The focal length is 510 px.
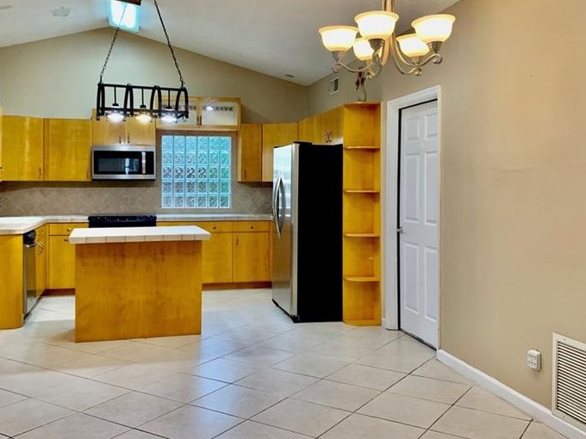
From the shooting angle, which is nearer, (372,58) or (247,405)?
(372,58)

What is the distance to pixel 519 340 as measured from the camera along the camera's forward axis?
10.4 ft

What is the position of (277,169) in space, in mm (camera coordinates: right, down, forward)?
(-172, -568, 5657)

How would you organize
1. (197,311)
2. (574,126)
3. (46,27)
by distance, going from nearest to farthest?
(574,126) → (197,311) → (46,27)

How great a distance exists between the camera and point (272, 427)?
2.85 metres

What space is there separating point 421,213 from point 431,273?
1.72ft

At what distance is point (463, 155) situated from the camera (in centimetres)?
367

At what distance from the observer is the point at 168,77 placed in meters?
6.59

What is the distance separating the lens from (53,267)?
598cm

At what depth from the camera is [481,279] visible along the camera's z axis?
3.53m

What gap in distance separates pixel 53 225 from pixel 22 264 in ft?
4.10

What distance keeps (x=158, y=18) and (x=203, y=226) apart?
2529 mm

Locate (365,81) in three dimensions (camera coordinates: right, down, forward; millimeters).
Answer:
(728, -1393, 5073)

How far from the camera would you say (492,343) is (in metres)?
3.43

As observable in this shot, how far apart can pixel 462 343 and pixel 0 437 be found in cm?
297

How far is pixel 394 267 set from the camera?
193 inches

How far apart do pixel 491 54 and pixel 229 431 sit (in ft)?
9.23

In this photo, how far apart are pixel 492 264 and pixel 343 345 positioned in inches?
60.1

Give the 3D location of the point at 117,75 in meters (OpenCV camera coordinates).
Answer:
(-2.28, -1.88, 6.43)

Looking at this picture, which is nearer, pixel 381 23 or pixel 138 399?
pixel 381 23

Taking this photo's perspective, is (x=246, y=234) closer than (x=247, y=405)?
No

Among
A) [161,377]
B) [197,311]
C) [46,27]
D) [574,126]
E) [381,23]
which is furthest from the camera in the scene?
[46,27]

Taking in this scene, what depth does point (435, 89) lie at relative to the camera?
3.97m
